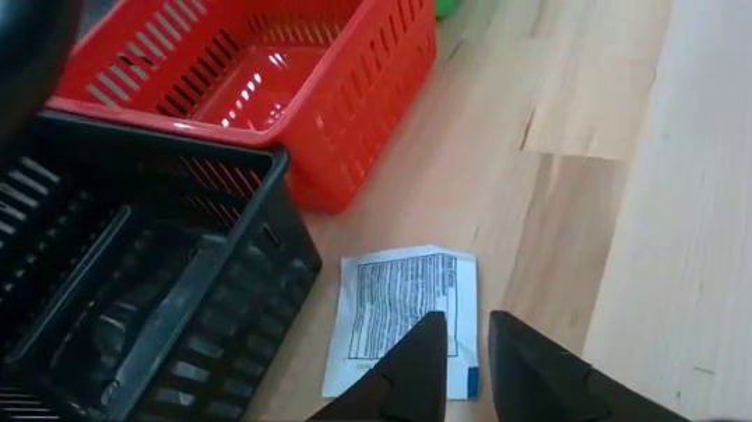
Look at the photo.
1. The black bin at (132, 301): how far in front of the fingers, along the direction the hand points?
Estimated 7.4 centimeters.
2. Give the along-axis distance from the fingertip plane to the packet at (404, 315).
The packet at (404, 315) is 3.6 centimeters ahead.
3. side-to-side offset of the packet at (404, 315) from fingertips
1.8 centimeters left, roughly.
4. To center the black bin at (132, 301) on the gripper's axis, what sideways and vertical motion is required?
The gripper should go 13.5 centimeters left and 2.7 centimeters down.
